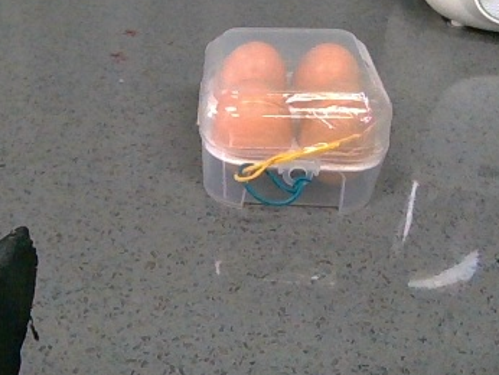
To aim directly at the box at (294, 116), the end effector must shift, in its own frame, down.
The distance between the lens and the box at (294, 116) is 0.29 m.
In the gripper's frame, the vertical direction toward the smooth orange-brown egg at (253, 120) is down.
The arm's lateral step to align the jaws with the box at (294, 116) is 0.03 m right.
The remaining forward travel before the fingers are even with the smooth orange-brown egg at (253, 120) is 0.17 m.
